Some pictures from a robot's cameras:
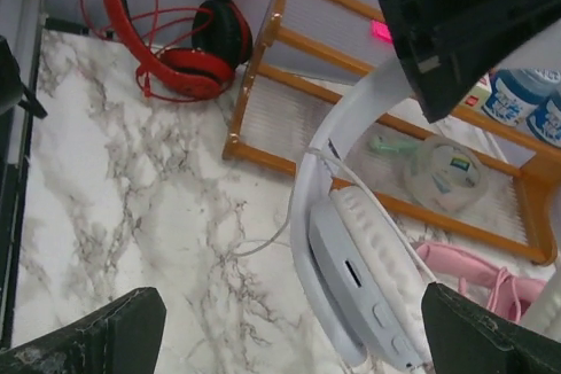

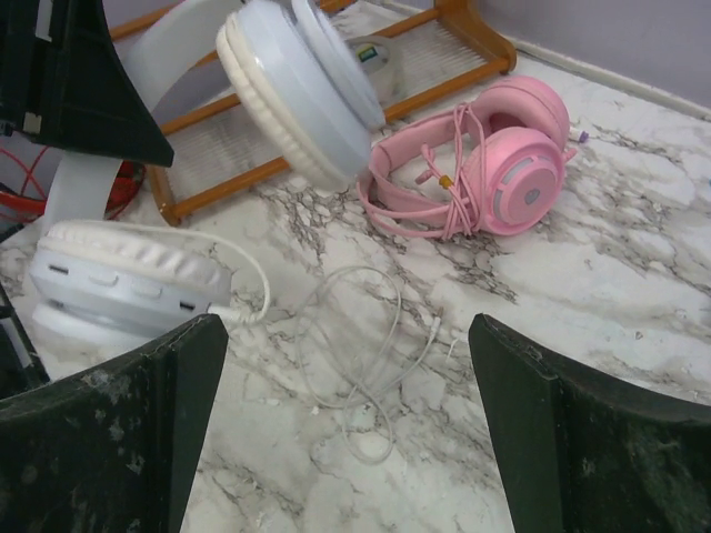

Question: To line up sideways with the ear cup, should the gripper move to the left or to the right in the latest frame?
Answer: right

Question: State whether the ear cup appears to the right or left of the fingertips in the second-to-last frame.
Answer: right

